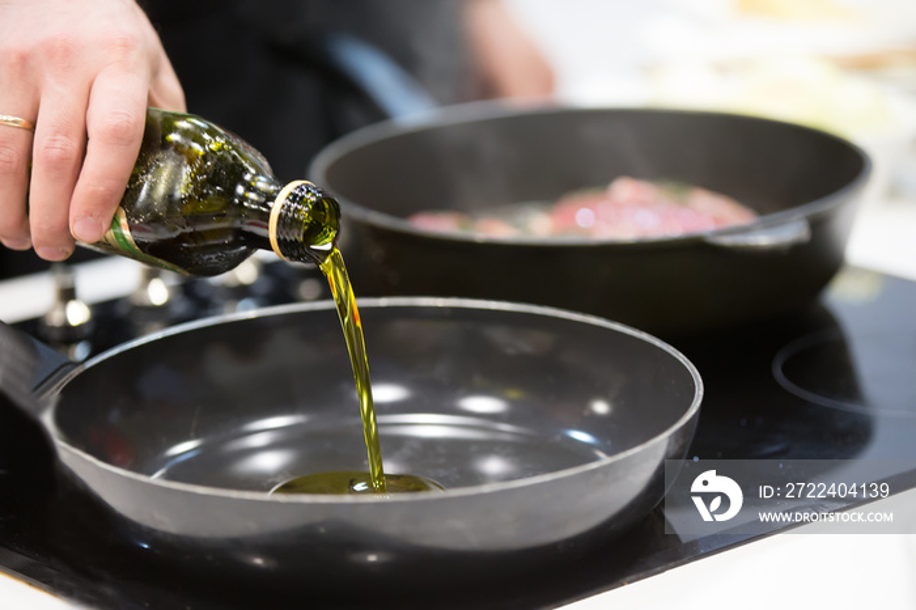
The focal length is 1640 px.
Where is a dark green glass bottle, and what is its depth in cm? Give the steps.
Position in the image: (212, 203)
Opposite edges: (128, 187), (338, 227)
Size in pixels = sqrt((338 - 128)^2 + (227 - 187)^2) = 214 px
Actual size ≈ 8.3 cm
Distance = focal length * actual size / size in pixels = 1640 * 8.3 / 214 = 63.6 cm
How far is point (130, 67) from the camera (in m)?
0.65
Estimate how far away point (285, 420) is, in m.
0.70
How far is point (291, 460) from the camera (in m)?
0.67
